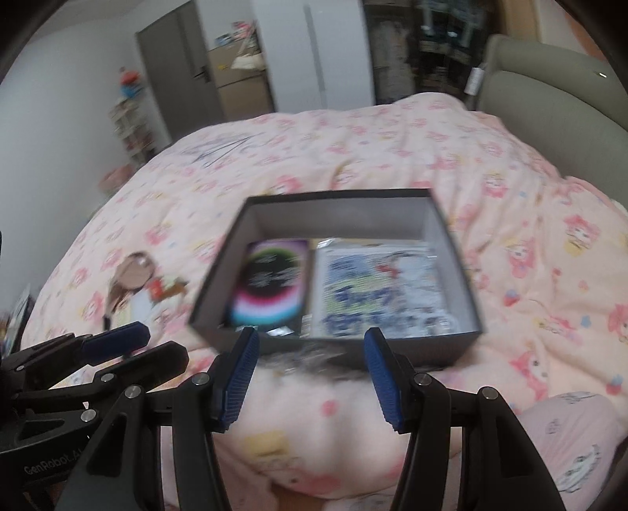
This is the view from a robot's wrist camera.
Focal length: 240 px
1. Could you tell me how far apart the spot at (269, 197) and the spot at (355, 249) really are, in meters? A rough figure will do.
0.16 metres
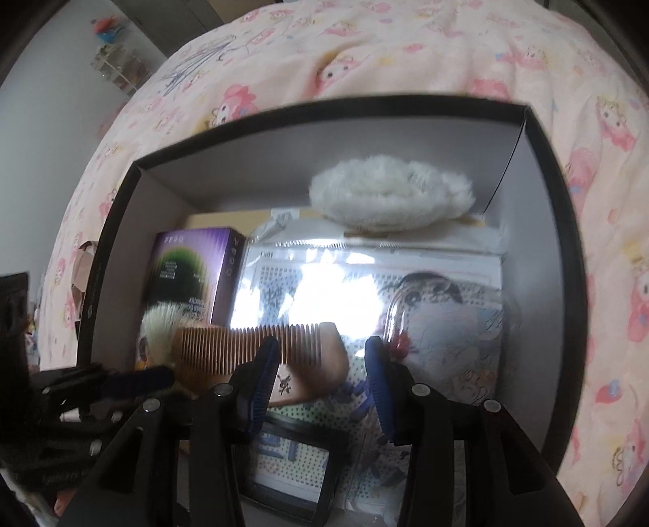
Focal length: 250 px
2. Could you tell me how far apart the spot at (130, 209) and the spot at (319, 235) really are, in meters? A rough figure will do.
0.17 metres
